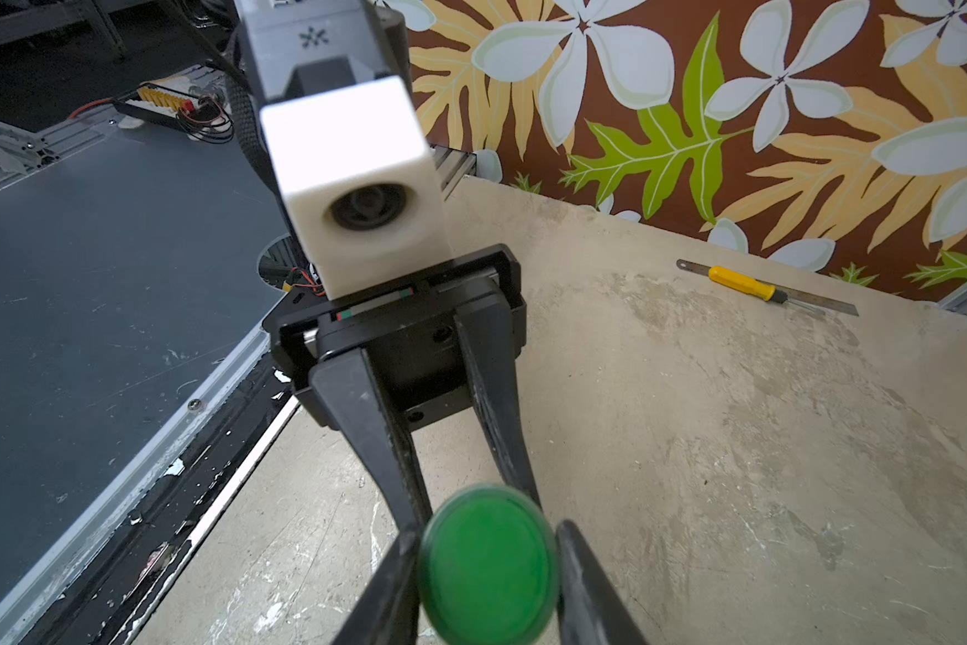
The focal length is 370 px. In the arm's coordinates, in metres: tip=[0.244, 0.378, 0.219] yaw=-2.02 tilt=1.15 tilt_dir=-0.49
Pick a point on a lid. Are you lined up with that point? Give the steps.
Lid: pixel (487, 573)
Spot straight below the gripper: (487, 543)
Gap right in the image ~ -0.001 m
Gap up in the image ~ -0.008 m
Image right, in the arm's axes = (cos(yaw), sin(yaw)) = (cos(-2.02), sin(-2.02)) = (-0.434, -0.901)
Image up, in the arm's axes = (-sin(yaw), cos(yaw)) = (0.901, -0.434)
Move = gap right * image right + gap up * image up = -0.001 * (-0.434, -0.901) + (-0.008) * (0.901, -0.434) = (-0.007, 0.004) m
New position = tip + move = (0.244, 0.378) + (-0.007, 0.004) = (0.237, 0.382) m
Length of the move = sqrt((-0.007)**2 + 0.004**2) = 0.008 m
Lined up (within 0.02 m)? 0.008 < 0.02, so yes
